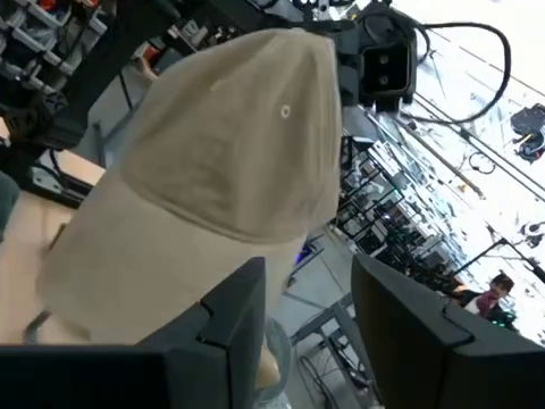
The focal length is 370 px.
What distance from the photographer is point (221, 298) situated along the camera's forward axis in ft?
0.246

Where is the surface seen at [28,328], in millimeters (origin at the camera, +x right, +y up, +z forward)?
(-314, -160, 466)

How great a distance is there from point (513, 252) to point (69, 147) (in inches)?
141.20

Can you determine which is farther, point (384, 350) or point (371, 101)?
point (371, 101)

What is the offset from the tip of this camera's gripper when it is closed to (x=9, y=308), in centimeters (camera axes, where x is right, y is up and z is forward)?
(-35.1, -11.5, 36.0)

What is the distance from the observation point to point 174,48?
2191 mm

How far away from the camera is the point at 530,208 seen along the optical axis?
129.41 inches

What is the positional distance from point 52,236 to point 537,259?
11.815 feet

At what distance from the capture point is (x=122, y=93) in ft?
11.809

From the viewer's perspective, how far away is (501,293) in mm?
3064

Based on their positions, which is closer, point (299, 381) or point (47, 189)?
point (47, 189)

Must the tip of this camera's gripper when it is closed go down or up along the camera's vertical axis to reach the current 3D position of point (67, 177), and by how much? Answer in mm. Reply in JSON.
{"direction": "up", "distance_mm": 71}

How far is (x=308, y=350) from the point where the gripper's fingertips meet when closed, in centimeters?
332.6

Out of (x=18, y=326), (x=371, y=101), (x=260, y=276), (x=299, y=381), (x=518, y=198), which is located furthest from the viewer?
(x=518, y=198)

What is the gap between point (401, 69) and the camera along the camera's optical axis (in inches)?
13.13

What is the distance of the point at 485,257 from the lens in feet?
10.854

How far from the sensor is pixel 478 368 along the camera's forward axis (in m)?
0.051

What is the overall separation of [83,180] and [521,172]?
392.1 cm

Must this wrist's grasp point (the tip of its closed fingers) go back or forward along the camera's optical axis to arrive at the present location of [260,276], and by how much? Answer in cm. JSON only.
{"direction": "back", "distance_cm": 2.1}

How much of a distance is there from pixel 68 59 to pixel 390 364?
236.2 cm

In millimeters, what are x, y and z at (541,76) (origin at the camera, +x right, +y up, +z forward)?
(2633, 1253, 3573)

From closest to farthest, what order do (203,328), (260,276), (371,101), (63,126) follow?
(203,328) < (260,276) < (371,101) < (63,126)

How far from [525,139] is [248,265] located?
439.4cm

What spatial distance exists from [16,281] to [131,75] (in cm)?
391.1

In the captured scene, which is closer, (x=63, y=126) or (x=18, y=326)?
(x=18, y=326)

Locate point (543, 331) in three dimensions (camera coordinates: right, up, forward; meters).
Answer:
(2.091, -0.978, 2.798)

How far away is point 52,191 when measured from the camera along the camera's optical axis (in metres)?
0.653
